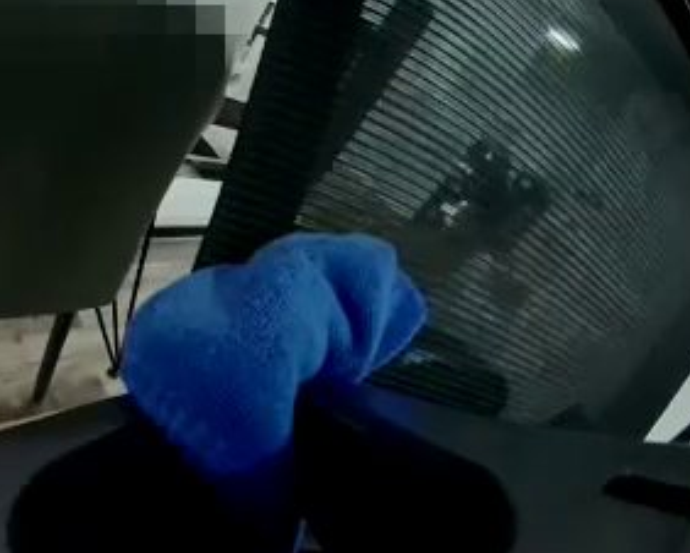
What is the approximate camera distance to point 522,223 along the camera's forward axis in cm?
20.8

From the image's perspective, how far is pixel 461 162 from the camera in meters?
0.176

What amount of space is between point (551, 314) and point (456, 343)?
78 millimetres

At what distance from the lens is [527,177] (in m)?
0.195

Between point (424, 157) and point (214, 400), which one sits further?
point (424, 157)

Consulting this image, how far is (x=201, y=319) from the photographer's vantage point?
0.078 m

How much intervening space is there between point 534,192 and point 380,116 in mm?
106

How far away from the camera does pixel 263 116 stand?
12.8 cm

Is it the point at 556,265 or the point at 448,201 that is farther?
the point at 556,265

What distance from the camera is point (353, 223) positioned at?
0.168 metres

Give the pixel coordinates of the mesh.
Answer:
[522, 150]

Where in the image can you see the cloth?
(267,334)

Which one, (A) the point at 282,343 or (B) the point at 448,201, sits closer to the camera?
(A) the point at 282,343

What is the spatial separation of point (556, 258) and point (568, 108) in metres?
0.090

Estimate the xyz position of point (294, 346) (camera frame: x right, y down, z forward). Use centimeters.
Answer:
(-1.1, 1.7, 8.8)

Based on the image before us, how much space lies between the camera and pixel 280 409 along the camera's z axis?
80 millimetres

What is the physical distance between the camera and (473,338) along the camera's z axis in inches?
9.33

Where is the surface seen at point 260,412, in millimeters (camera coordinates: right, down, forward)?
(-17, 29, 77)

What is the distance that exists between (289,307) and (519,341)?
0.215 m
